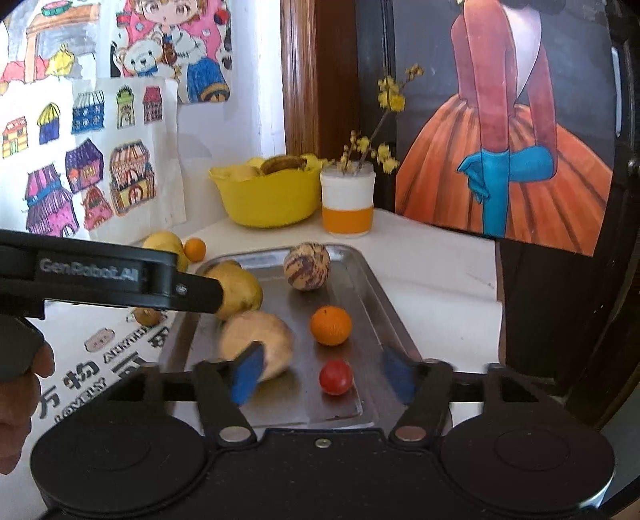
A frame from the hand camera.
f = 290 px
1. Is the yellow mango near x=239, y=289 nearer the camera than the spot at pixel x=159, y=90, or is it the reverse?
The yellow mango near x=239, y=289.
2. Taking the striped melon near x=253, y=328 as the closer one, how much farther is the metal tray near x=372, y=288?
10.8 centimetres.
3. If I'm looking through this camera, how far away is the red tomato near x=336, y=377?
19.5 centimetres.
4. The spot at pixel x=237, y=49 and the striped melon near x=253, y=328: distance?
57.1 centimetres.
5. The spot at pixel x=237, y=49 vs the spot at pixel x=319, y=291: is the first one nearer the camera?
No.
6. How much more depth does the spot at pixel x=531, y=258 have than the spot at pixel x=542, y=185?
9.3 centimetres.
7. Estimate the true distance between the metal tray near x=372, y=288 and the red tomato near x=336, y=377.
12.1 centimetres.
